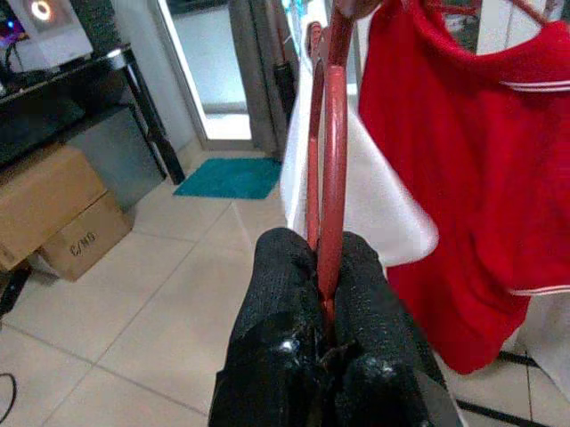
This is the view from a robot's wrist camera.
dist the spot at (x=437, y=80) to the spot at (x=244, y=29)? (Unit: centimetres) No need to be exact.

113

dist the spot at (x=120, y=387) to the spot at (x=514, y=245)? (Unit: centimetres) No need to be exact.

104

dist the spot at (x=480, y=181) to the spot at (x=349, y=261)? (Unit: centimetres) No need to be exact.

40

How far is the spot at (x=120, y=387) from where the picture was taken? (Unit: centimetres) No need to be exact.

100

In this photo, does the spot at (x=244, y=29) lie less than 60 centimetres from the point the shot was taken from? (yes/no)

No

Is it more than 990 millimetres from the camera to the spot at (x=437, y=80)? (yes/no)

No

